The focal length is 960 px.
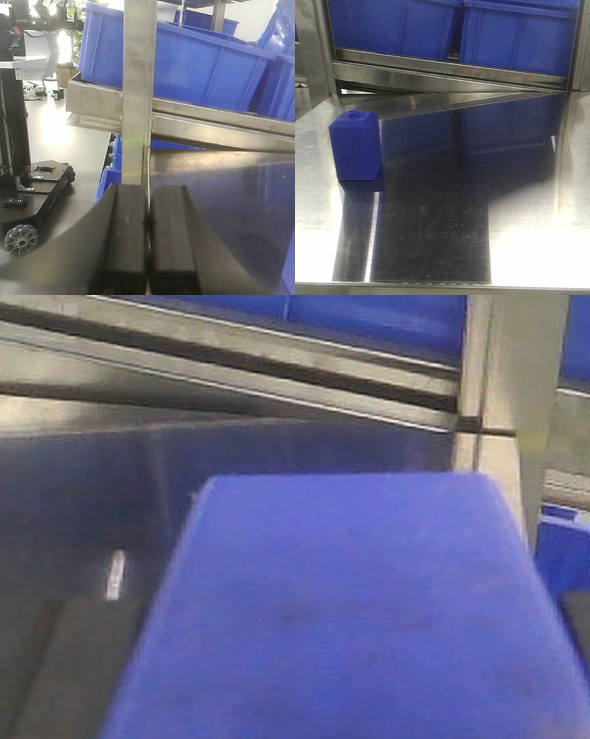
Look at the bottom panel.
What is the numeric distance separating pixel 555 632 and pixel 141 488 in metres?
0.523

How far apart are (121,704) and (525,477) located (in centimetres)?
60.0

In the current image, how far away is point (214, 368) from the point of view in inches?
27.43

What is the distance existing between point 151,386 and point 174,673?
0.621m

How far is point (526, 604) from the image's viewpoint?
3.68 inches

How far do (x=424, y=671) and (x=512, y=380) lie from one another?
568mm

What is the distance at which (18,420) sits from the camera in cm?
66.7

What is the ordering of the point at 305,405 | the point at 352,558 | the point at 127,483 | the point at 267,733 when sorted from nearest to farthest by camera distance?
the point at 267,733, the point at 352,558, the point at 127,483, the point at 305,405

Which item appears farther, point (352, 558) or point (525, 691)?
point (352, 558)

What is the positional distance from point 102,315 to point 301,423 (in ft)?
0.553

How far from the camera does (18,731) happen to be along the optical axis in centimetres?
9.3

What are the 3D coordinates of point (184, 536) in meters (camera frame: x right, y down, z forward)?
(-0.012, 0.002, 0.112)

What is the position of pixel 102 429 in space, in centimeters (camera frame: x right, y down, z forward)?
(-12.9, -6.0, 65.7)

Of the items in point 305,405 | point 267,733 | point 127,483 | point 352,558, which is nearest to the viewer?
point 267,733

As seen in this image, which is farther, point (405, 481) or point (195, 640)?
point (405, 481)

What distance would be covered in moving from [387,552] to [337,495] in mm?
15

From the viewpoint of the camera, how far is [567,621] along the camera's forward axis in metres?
0.105

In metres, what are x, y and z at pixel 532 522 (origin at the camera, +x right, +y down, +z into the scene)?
(0.162, 0.004, 0.656)

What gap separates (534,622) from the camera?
0.299 ft

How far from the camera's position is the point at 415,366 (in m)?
0.680

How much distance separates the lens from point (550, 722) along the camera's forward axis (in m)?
0.079

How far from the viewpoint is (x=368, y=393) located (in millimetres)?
695
